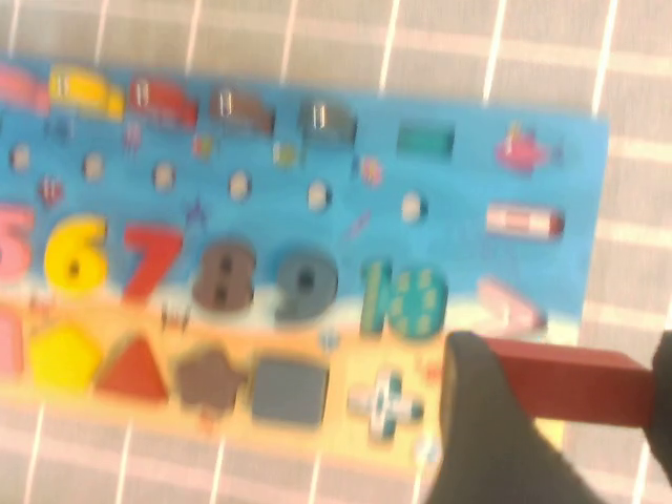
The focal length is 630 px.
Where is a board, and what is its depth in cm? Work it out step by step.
Pixel: (357, 239)
Edge pixels: (268, 450), (305, 90)
Span in the image = sqrt((305 - 268)^2 + (450 - 90)^2) = 362 px
Physical span ≈ 17.9 cm
Depth = focal length * physical span / span in the image = 630 * 17.9 / 362 = 31.2 cm
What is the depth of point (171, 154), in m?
0.32
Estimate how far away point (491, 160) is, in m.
0.30
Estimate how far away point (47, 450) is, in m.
0.34
